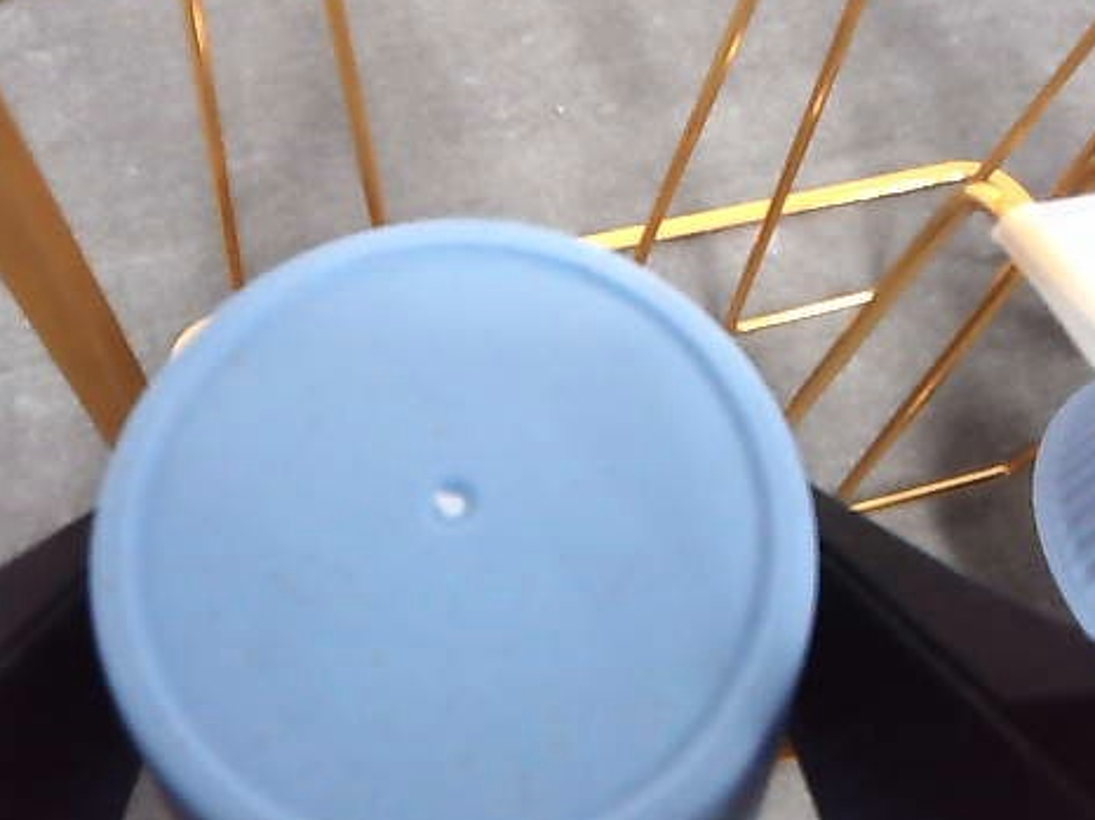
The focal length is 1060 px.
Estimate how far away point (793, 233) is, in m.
0.297
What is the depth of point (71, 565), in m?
0.103
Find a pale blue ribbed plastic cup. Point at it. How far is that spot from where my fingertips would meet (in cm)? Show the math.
Where the fingertips would meet: pixel (463, 489), depth ≈ 13.3 cm
Pale blue ribbed plastic cup: pixel (454, 543), depth ≈ 9.1 cm
Ahead = object depth − fingertip depth = 9.1 − 13.3 = -4.2 cm
Right of the fingertips ≈ -0.1 cm
Down from the fingertips ≈ -0.4 cm
Total distance = √(ahead² + right² + down²) = √((-4.2)² + (-0.1)² + (-0.4)²) = 4.2 cm
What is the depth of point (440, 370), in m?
0.101
